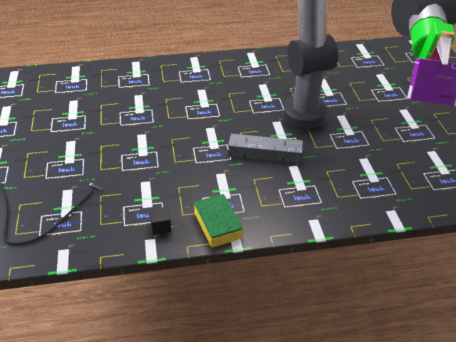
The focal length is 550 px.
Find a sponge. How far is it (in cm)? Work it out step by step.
Position in the image: (218, 220)
Edges: (202, 227), (234, 212)
Size in the image = sqrt((234 - 202)^2 + (227 - 212)^2) = 35 px
Real size: about 7.6 cm
Distance from the camera = focal length * real size / size in the image = 550 * 7.6 / 35 = 119.4 cm
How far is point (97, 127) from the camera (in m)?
1.45
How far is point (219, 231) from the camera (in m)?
1.14
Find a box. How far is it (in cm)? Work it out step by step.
Position in the image: (265, 148)
Edges: (229, 145), (301, 152)
Size in the image = sqrt((301 - 229)^2 + (152 - 145)^2) = 72 px
Real size: about 17.6 cm
Distance from the camera = focal length * real size / size in the image = 550 * 17.6 / 72 = 134.4 cm
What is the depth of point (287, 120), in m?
1.46
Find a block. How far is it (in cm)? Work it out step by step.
Position in the image: (160, 220)
Edges: (158, 208), (162, 233)
Size in the image = sqrt((162 - 158)^2 + (233 - 208)^2) = 25 px
Real size: about 5.3 cm
Distance from the camera = focal length * real size / size in the image = 550 * 5.3 / 25 = 116.6 cm
